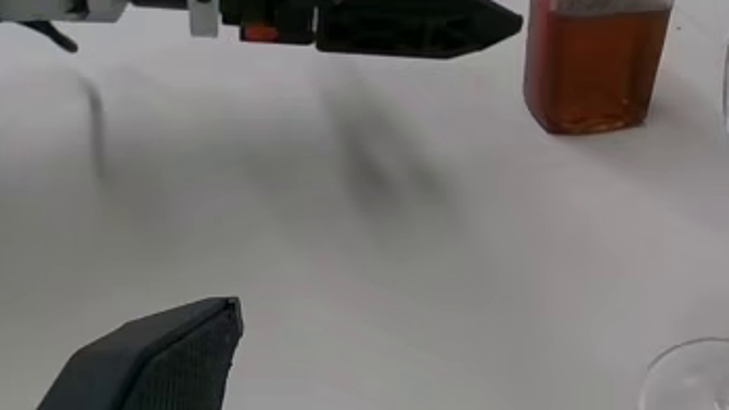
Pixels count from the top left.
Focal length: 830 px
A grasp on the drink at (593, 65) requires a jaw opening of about 5.7 centimeters.
